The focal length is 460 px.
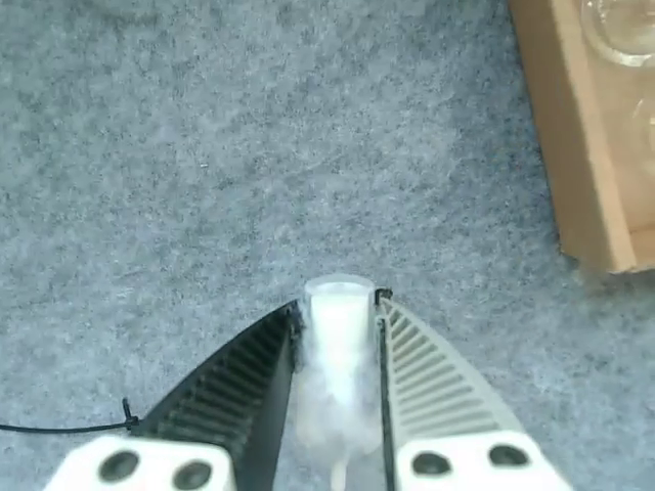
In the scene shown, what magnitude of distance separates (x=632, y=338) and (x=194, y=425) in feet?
0.531

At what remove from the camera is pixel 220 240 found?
186 millimetres

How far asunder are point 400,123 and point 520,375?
107 mm

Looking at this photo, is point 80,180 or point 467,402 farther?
point 80,180

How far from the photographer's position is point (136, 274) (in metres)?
0.193

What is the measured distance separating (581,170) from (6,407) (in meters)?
0.253

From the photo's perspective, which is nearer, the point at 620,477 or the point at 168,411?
the point at 168,411

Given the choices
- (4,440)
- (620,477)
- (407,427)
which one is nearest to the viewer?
(407,427)

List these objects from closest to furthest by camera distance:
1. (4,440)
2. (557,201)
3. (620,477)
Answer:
(557,201) < (620,477) < (4,440)

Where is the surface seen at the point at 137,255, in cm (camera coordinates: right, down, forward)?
(-7.8, 0.4, 19.1)

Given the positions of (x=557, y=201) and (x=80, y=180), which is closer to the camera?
(x=557, y=201)

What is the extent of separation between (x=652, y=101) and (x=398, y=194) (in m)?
0.090

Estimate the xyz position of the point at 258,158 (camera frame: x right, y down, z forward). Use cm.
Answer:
(-2.7, -3.4, 17.8)

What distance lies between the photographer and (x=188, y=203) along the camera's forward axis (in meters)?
0.185

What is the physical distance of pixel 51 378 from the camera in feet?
0.677

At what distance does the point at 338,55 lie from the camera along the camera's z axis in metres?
0.168

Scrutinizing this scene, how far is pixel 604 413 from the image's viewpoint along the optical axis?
6.99 inches

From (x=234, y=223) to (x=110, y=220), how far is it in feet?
0.173

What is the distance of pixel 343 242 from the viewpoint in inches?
7.07

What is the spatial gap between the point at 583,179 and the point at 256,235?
0.376 feet

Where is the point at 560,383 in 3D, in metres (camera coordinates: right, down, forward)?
(0.089, 0.053, 0.178)

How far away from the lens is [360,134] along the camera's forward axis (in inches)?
6.77

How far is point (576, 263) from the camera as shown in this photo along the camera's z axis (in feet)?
0.557
